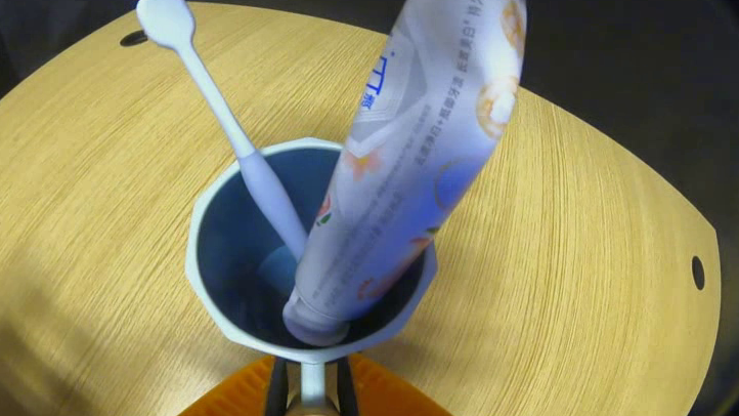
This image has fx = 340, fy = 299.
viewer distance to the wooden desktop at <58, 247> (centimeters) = 17
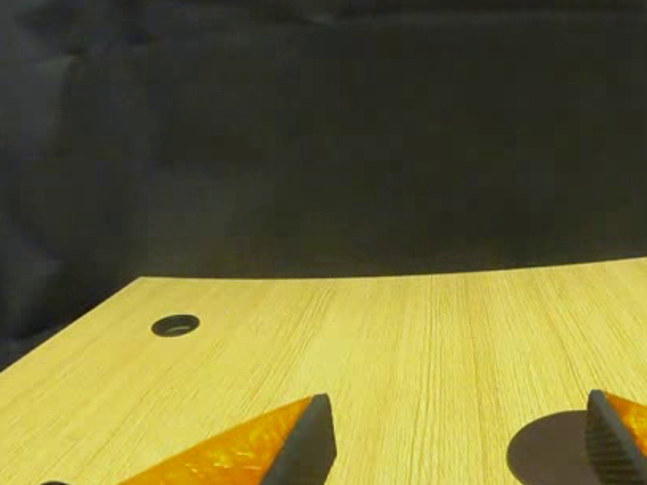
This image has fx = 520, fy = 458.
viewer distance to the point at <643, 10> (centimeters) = 40
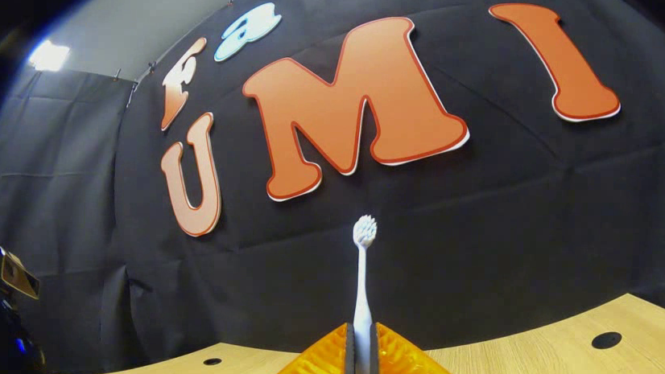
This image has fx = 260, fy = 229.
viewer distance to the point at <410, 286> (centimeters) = 38
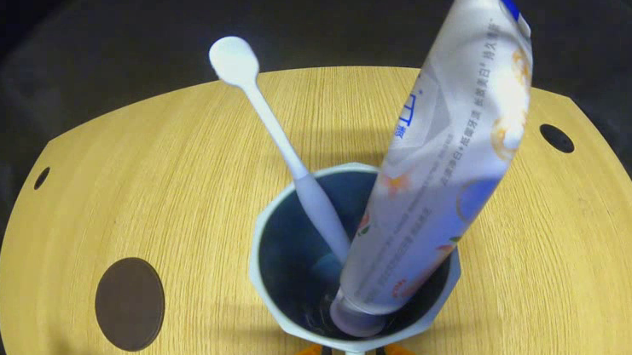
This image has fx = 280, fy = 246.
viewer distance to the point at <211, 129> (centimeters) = 31
